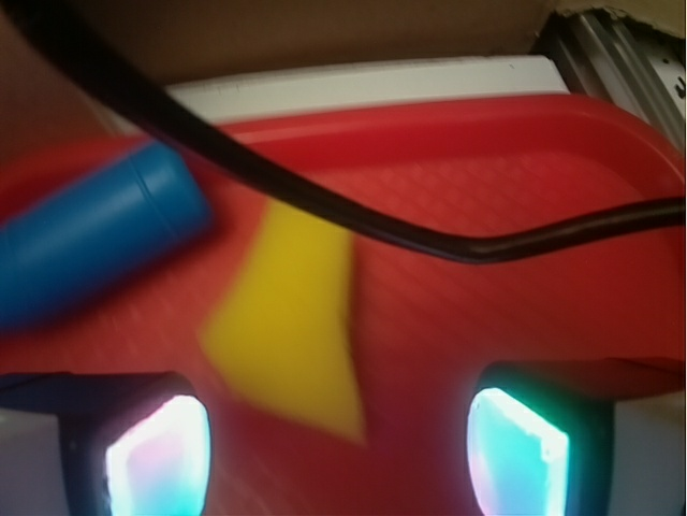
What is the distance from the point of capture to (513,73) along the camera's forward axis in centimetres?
17.2

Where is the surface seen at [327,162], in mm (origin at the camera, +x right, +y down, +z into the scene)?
(1, -41, 145)

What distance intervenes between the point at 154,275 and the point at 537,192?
0.157 metres

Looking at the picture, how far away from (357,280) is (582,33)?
0.175m

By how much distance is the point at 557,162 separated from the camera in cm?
14.7

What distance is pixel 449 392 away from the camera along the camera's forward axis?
4.70 inches

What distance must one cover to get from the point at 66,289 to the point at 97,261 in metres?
0.015

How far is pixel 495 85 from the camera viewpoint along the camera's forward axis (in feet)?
0.556

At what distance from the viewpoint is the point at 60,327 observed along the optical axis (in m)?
0.128

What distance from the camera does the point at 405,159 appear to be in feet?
0.481

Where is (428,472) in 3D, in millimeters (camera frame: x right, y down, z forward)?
(33, 68, 111)

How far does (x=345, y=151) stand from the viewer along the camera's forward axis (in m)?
0.142

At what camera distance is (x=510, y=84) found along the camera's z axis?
0.556ft

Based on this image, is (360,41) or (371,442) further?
(360,41)

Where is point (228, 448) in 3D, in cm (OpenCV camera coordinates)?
(-3.2, 6.1, 11.4)

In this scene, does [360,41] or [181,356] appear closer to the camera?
[181,356]

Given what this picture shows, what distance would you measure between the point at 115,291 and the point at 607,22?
26.7 centimetres

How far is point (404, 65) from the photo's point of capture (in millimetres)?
175

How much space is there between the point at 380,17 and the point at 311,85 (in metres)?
0.045
